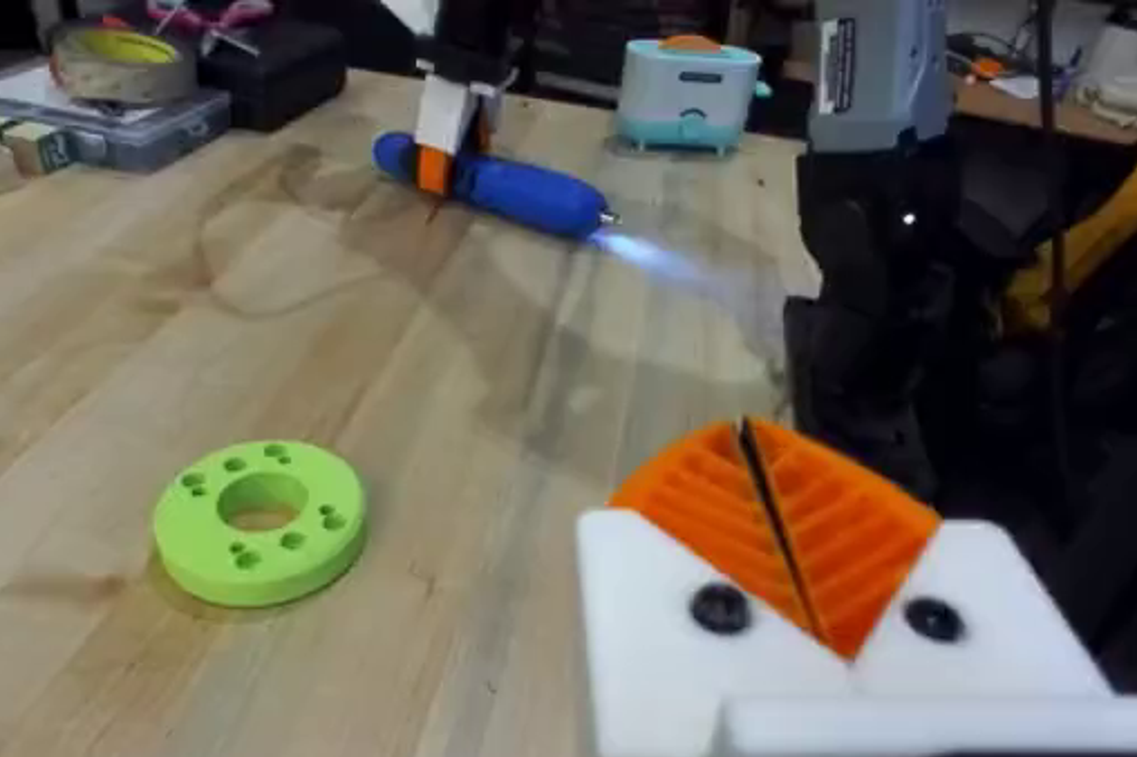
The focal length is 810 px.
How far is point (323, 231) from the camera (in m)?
0.608
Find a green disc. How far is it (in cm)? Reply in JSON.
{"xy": [260, 507], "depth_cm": 37.5}
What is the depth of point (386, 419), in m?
0.440
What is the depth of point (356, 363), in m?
0.479
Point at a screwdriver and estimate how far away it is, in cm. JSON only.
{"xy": [533, 193], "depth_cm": 63.4}
